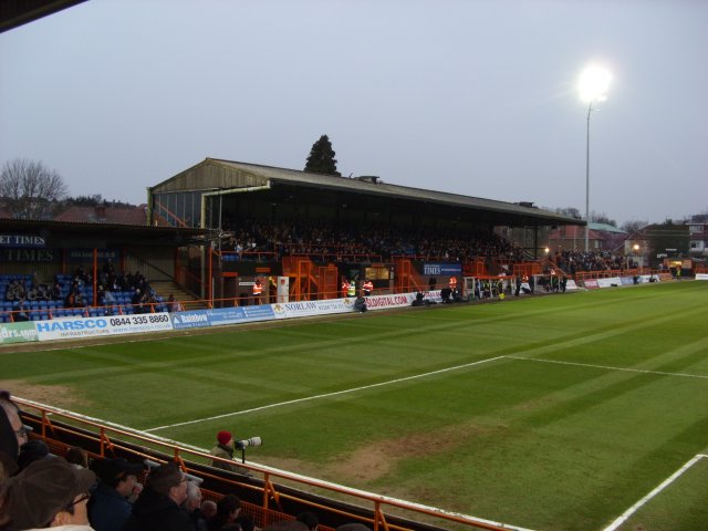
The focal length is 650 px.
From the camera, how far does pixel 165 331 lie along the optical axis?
31406mm

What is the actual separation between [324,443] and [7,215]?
7174 centimetres

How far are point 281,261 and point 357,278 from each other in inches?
256

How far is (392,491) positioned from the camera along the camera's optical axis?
430 inches

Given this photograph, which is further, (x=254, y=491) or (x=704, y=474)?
(x=704, y=474)

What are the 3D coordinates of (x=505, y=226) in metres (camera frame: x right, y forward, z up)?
(17.41, 75.31, 4.53)

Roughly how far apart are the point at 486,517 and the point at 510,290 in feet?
166

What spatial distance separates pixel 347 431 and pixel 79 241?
78.7ft

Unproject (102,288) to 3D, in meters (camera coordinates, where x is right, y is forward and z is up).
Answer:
(-13.13, 34.06, -1.18)

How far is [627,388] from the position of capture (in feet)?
63.0

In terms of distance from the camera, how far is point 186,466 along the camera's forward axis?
333 inches

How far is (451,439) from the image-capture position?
13977 millimetres

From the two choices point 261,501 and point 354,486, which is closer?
point 261,501

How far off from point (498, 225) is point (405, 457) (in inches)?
2472

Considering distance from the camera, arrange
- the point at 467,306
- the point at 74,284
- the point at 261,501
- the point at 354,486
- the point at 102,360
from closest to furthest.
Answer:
the point at 261,501, the point at 354,486, the point at 102,360, the point at 74,284, the point at 467,306

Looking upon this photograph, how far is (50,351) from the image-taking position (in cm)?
2548

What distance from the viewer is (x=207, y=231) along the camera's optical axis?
36.5 m

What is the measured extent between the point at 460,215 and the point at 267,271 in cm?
2844

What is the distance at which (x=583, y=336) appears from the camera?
30750 mm

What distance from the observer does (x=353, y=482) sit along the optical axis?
444 inches

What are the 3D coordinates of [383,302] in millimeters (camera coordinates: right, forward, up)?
(1978, 44062, -2500)

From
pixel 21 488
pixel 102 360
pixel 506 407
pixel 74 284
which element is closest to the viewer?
pixel 21 488

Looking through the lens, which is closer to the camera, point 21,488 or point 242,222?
point 21,488
